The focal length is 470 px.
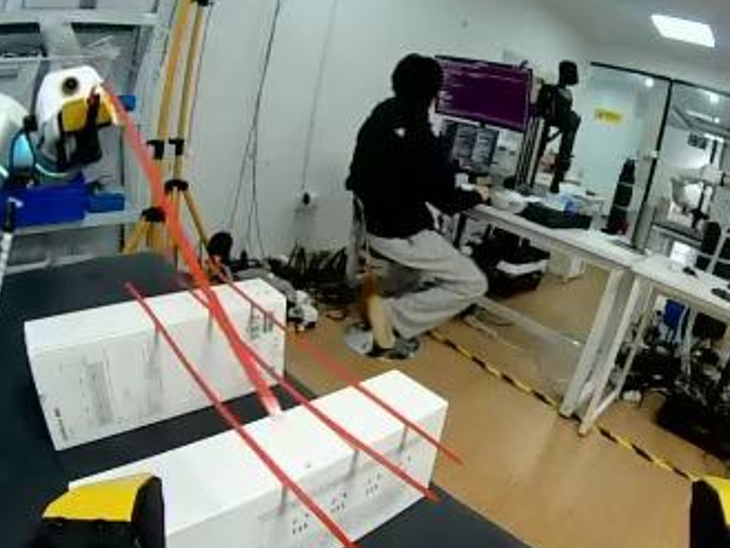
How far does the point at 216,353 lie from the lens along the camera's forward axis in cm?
46.2

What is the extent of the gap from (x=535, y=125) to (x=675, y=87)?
3.213 m

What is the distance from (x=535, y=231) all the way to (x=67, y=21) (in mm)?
2050

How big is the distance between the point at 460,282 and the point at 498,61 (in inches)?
115.32

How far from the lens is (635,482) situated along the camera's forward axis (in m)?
1.421

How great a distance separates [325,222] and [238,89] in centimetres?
114.6

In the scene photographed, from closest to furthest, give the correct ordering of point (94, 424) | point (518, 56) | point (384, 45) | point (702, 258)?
point (94, 424) < point (702, 258) < point (384, 45) < point (518, 56)

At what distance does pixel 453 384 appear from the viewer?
201.1cm

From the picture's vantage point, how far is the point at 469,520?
1.217ft

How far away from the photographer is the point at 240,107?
99.79 inches

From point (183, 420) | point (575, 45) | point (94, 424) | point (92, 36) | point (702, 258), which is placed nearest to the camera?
point (94, 424)

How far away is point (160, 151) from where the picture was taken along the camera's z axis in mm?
1737

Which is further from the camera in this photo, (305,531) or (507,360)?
(507,360)

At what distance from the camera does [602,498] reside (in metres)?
1.355

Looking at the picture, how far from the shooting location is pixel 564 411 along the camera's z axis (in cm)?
182.2

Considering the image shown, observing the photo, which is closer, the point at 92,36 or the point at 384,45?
the point at 92,36

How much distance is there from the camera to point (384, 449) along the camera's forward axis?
1.038 feet

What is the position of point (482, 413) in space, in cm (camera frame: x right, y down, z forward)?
(47.3, 57.5, 181.4)

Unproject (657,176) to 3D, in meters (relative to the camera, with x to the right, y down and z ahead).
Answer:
(3.525, -1.228, 4.807)

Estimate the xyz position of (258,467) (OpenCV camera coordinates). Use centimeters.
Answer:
(-6.8, 11.7, 26.6)

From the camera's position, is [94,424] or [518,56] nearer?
[94,424]

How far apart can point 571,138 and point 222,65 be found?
2.359 m

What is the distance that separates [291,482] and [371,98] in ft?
10.527
